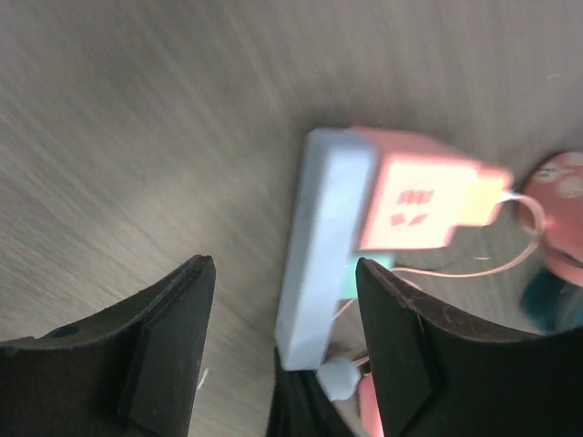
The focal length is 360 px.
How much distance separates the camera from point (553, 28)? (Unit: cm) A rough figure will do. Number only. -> 26
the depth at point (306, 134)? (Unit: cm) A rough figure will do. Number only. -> 22
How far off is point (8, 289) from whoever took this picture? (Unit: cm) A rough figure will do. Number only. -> 20
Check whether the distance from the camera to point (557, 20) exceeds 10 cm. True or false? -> True.
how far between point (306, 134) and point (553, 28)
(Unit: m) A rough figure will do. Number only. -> 0.21
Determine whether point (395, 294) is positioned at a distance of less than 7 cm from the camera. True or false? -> False.
